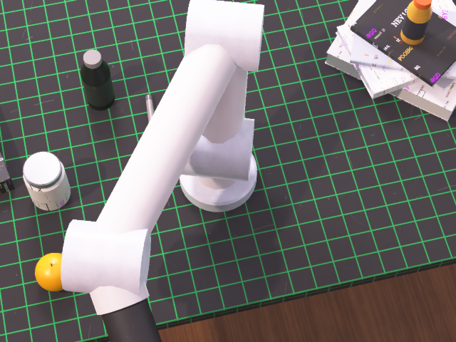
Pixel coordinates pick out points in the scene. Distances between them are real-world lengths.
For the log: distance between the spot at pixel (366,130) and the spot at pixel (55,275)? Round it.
roughly 2 ft
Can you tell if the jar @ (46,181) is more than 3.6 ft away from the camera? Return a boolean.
true
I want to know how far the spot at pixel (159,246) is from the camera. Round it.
roughly 5 ft
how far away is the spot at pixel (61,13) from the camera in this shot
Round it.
roughly 6 ft
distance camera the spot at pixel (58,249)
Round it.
roughly 5 ft
